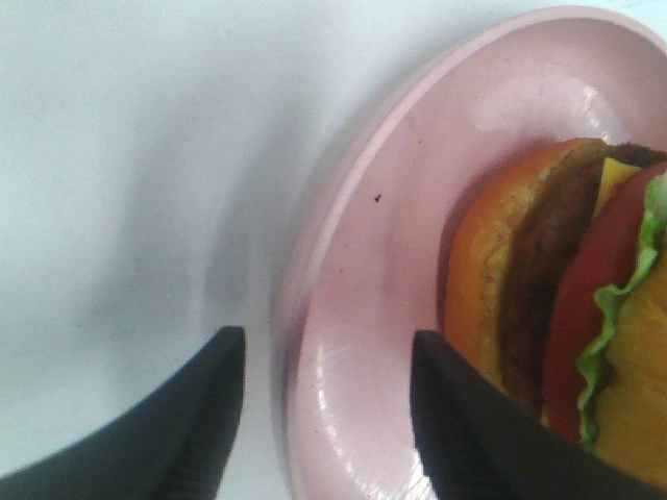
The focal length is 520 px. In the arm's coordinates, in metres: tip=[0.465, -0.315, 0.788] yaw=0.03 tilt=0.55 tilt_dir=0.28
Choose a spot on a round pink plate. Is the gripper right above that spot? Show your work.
Round pink plate: pixel (365, 314)
Spot straight below the gripper: (293, 332)
Gap right in the picture ≈ 0.025 m
Gap up in the picture ≈ -0.001 m
Picture right, in the arm's axes = (cos(yaw), sin(yaw)) = (cos(0.03), sin(0.03)) = (1.000, 0.030)
Picture up, in the arm's axes = (-sin(yaw), cos(yaw)) = (-0.030, 1.000)
Move = gap right · picture right + gap up · picture up = 0.025 · (1.000, 0.030) + (-0.001) · (-0.030, 1.000) = (0.025, 0.000) m
Goal = tip + move = (0.465, -0.315) + (0.025, 0.000) = (0.490, -0.315) m
Length of the move = √(0.025² + 0.000²) = 0.025 m
Lined up (within 0.02 m)? 0.025 ≥ 0.02, so no
